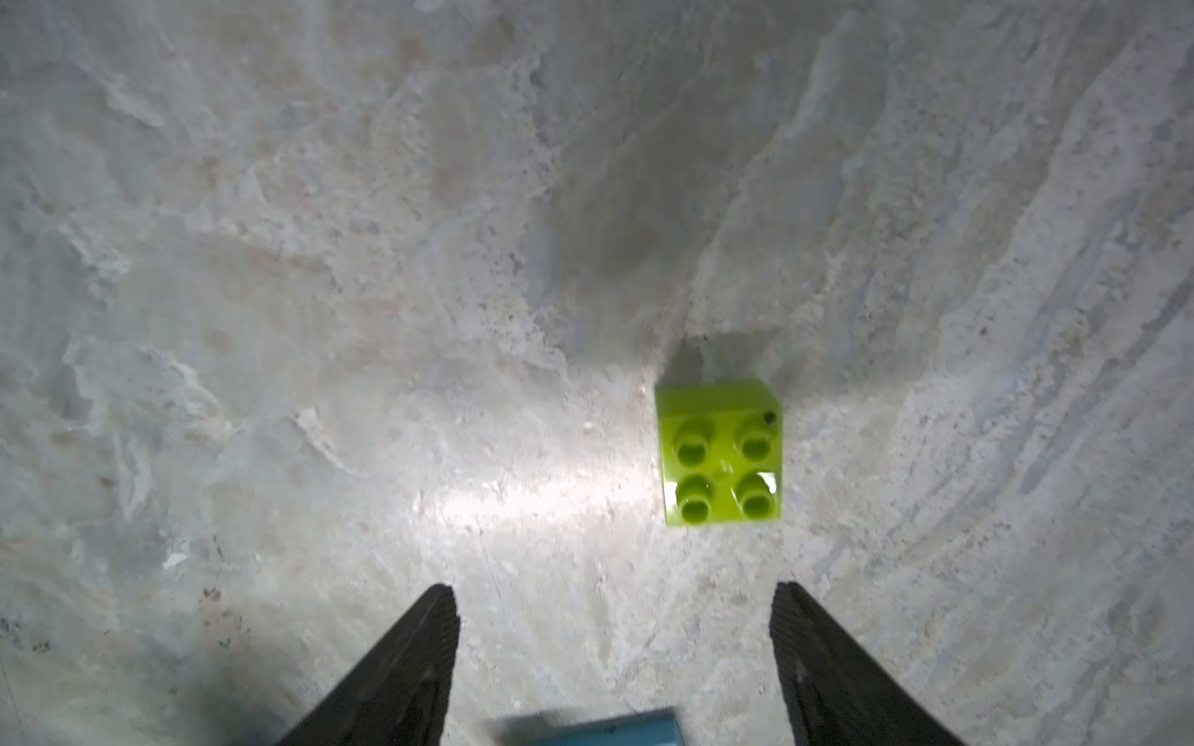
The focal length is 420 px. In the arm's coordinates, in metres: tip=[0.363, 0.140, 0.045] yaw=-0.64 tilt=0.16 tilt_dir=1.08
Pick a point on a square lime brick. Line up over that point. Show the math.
Square lime brick: pixel (719, 423)
Spot straight below the gripper: (613, 490)
Error right in the picture ≈ 0.028 m
Error up in the picture ≈ 0.032 m
Picture right, in the arm's axes = (cos(yaw), sin(yaw)) = (cos(-0.64), sin(-0.64)) = (0.802, -0.597)
Picture up, in the arm's axes = (-sin(yaw), cos(yaw)) = (0.597, 0.802)
Move = error right · picture right + error up · picture up = 0.028 · (0.802, -0.597) + 0.032 · (0.597, 0.802) = (0.042, 0.009) m
New position = tip + move = (0.363, 0.140) + (0.042, 0.009) = (0.405, 0.149) m
Length of the move = √(0.042² + 0.009²) = 0.043 m
Lined up before moving (within 0.02 m)? 0.043 ≥ 0.02, so no
